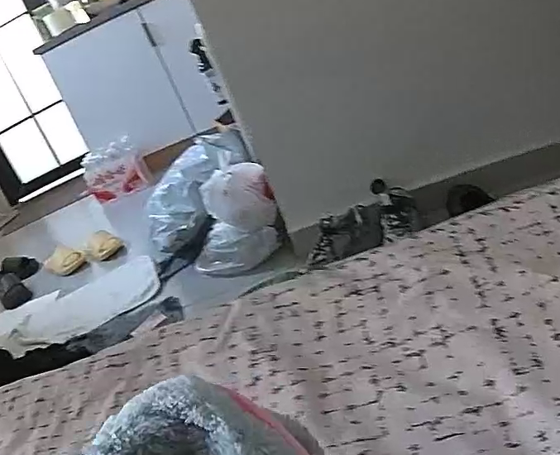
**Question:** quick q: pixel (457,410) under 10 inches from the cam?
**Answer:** No

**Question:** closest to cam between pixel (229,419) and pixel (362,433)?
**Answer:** Pixel (229,419)

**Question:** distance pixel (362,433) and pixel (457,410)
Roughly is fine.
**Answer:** 3 inches

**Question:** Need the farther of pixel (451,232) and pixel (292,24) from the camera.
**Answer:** Pixel (292,24)

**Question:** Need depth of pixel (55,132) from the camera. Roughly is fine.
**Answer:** 127 inches

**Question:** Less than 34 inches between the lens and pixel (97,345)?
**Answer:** No

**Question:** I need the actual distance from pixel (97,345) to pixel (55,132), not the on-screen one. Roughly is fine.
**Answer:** 76 inches

